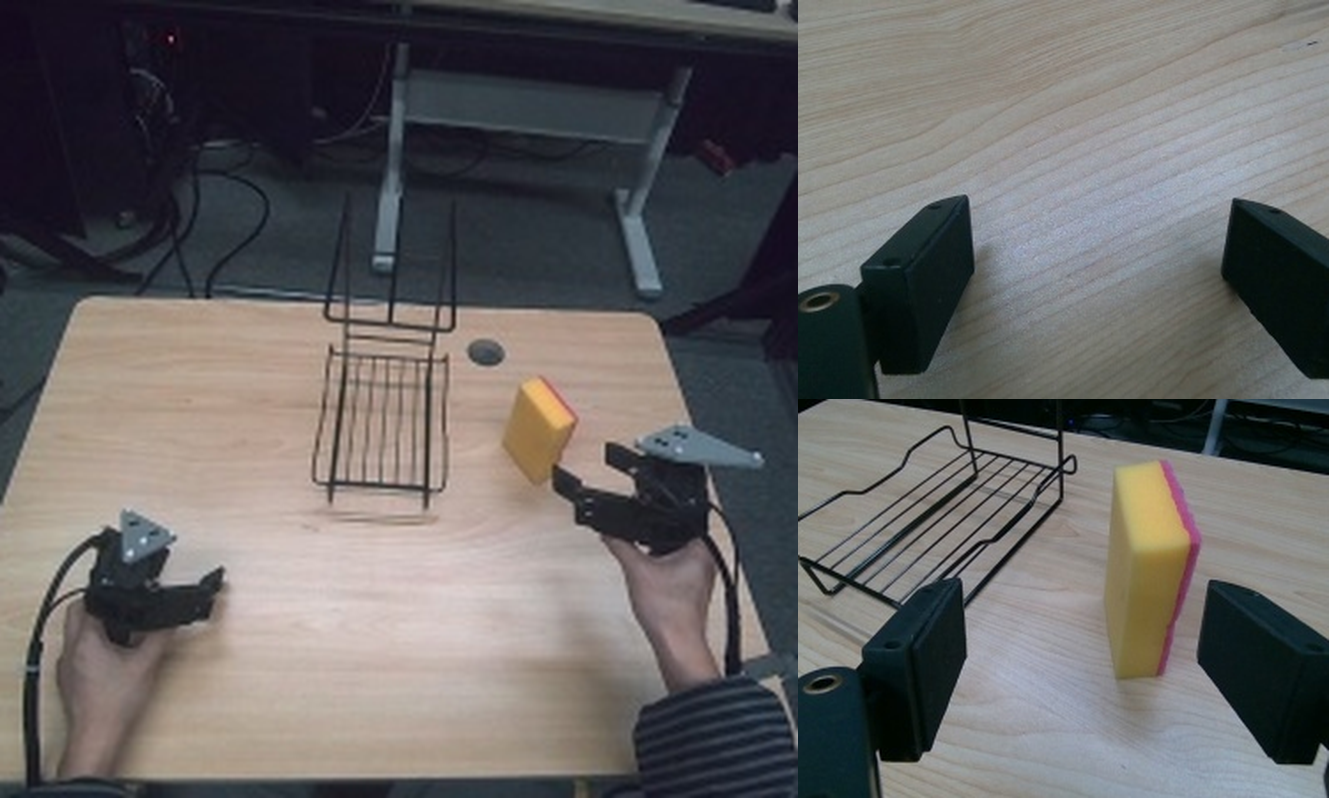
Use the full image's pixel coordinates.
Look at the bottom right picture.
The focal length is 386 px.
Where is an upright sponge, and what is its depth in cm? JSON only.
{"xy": [1151, 579], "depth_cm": 17.4}
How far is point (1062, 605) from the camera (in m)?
0.286
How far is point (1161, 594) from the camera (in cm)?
18.2
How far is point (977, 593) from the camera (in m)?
0.300
